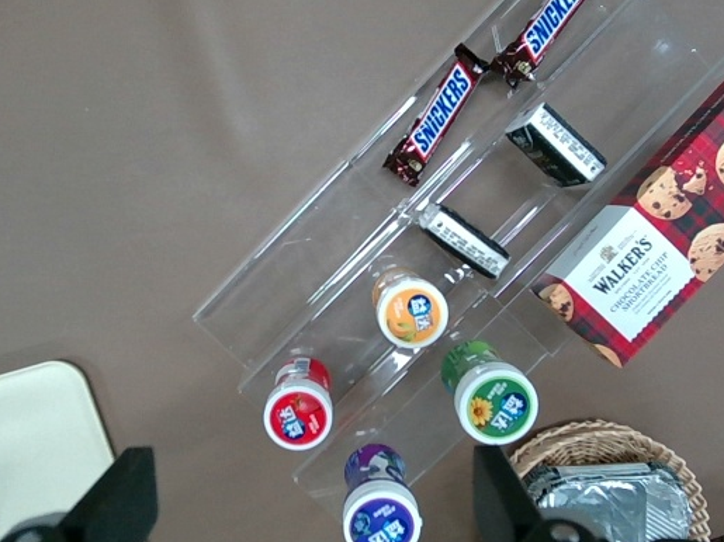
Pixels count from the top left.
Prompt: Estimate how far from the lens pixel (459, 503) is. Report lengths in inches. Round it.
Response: 25 inches

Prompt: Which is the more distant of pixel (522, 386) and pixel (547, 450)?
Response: pixel (547, 450)

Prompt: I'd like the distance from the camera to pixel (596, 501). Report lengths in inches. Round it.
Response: 21 inches

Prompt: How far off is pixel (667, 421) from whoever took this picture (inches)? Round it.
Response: 24 inches

